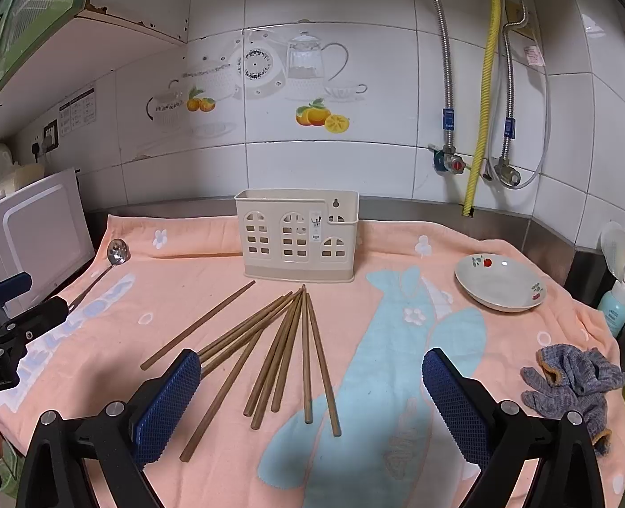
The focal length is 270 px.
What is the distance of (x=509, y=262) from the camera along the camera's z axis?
0.448 metres

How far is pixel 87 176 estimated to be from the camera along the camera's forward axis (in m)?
0.529

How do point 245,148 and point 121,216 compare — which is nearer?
point 245,148

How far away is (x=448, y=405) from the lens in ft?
0.250

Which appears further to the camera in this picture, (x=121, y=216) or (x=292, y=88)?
(x=121, y=216)

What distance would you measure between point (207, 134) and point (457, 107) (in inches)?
19.57

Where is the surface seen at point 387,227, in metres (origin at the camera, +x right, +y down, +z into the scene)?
(0.143, -0.052, 0.512)

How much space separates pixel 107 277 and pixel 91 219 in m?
0.217

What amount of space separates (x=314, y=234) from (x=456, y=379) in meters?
0.354

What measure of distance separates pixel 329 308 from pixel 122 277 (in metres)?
0.431

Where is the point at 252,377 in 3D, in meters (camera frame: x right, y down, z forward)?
(-0.067, 0.136, 0.277)

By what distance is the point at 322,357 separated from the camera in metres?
0.304

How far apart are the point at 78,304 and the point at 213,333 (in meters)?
0.324

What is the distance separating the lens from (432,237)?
51.0 centimetres

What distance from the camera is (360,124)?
0.467 m

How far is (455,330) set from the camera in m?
0.340

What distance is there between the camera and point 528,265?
426 millimetres

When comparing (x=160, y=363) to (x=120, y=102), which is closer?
(x=160, y=363)

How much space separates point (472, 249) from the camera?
19.22 inches

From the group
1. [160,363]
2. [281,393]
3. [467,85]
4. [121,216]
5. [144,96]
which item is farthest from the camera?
[121,216]

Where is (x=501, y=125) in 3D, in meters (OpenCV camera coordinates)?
(0.371, -0.262, 0.403)

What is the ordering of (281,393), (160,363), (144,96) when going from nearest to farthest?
(281,393), (160,363), (144,96)

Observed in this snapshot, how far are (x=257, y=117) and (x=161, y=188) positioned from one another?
27.0 cm
